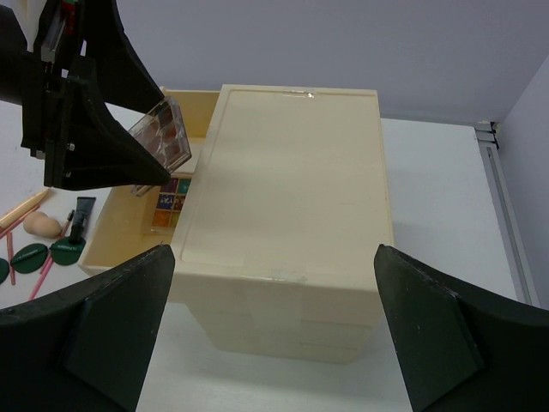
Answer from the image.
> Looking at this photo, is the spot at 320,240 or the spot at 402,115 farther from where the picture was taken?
spot at 402,115
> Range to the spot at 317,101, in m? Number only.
0.349
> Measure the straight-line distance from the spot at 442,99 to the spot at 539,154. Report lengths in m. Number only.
0.196
